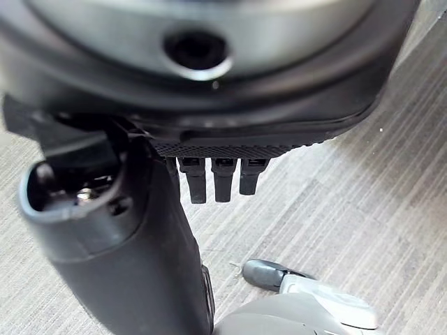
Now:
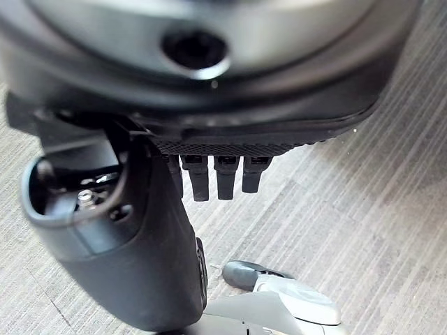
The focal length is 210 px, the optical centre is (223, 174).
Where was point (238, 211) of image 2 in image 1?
[258, 210]
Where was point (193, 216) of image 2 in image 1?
[212, 213]
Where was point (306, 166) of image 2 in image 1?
[330, 165]
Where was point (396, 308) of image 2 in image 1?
[420, 313]
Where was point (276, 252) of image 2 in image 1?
[297, 253]
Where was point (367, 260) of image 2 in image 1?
[392, 263]
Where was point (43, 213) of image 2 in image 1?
on the gripper
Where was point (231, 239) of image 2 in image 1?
[251, 238]
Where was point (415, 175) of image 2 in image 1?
[444, 177]
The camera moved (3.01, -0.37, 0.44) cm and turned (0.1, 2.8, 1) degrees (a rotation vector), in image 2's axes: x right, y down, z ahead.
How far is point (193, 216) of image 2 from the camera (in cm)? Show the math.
Same point in image 1: (212, 213)
Lens distortion: small
Without the rotation = (212, 213) rotated by (-0.1, -2.8, -1) degrees = (202, 214)
Parallax in x = 202 - 193 = 9 px, too small to triangulate
Estimated depth ≈ 63.0 cm
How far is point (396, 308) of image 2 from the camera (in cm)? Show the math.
Same point in image 1: (420, 313)
Lens distortion: too large to triangulate
Estimated depth ≈ 51.5 cm
